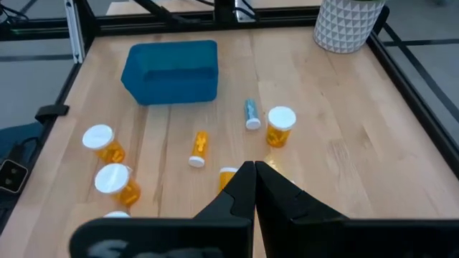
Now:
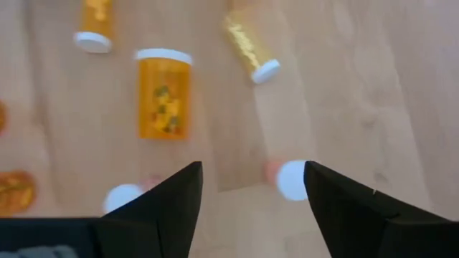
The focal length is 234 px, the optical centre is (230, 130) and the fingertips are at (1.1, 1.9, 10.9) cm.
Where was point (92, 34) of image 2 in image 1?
[196, 157]
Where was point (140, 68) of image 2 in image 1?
[220, 176]
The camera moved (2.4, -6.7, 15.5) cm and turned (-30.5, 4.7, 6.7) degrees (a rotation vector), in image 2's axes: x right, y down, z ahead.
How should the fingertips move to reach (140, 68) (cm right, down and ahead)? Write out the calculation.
Match in image 1: (220, 176)
Lens distortion: small
Corrected for the turn = (220, 176) rotated by (30.5, -4.7, -6.7) degrees = (197, 50)
Disparity in x = 197 − 140 = 57 px
Pixels from centre = 197 − 230 = -33 px
Depth = (focal length × move right − pixels from centre × move ahead) / disparity = (234 × 2.4 − (-33) × 15.5) / 57 = (561.6 − (-511.5)) / 57 = 1073.1 / 57 = 18.8 cm
Right of the camera = (x − centre x) × depth / focal length = (140 − 230) × 18.8 / 234 = -7.2 cm
Down from the camera = (y − centre y) × depth / focal length = (68 − 130) × 18.8 / 234 = -5.0 cm
From the fingertips = (right, down, depth) − fingertips = (-7.2, -5.0, 18.8) − (1.1, 1.9, 10.9) = (-8.3, -6.9, 7.9) cm
If I closed now, would that point be between the fingertips? no
